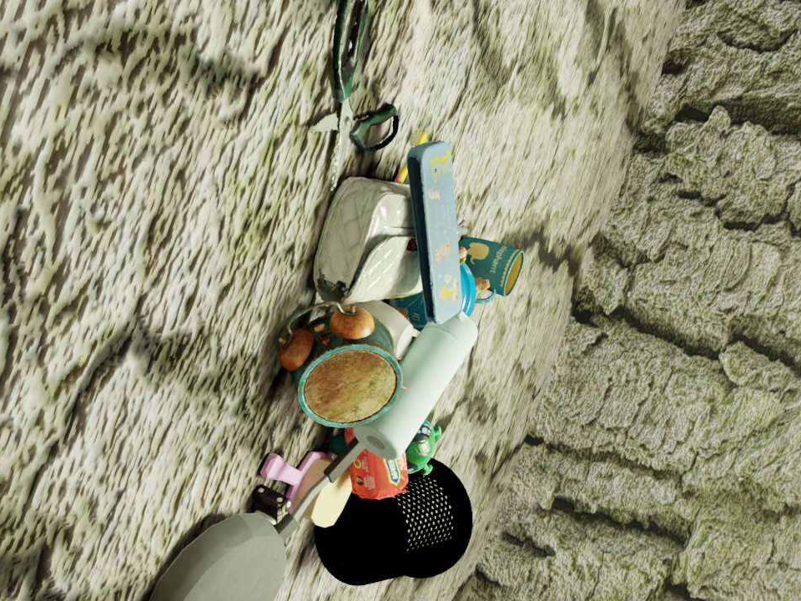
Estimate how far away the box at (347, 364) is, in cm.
96.7
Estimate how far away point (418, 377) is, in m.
0.90
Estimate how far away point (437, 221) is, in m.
0.85
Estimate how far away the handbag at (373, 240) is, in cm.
88.2
